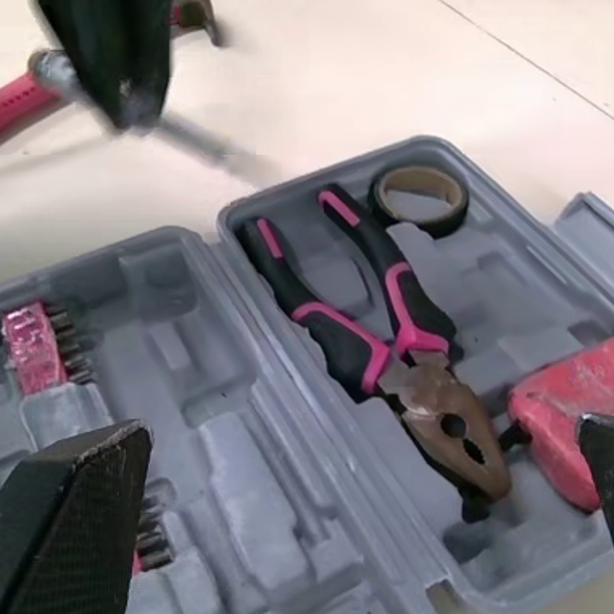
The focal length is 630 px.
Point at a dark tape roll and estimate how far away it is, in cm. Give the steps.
Pixel: (427, 181)
Edges: (371, 188), (466, 209)
Span in pixels = √((466 - 371)² + (209 - 188)²) = 97 px
Actual span ≈ 4.3 cm
Depth = focal length × actual span / span in pixels = 630 × 4.3 / 97 = 27.9 cm
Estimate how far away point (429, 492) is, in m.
0.201
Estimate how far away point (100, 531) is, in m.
0.078
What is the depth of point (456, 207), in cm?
27.7
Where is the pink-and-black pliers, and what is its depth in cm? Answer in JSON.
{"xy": [442, 411], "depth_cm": 21.4}
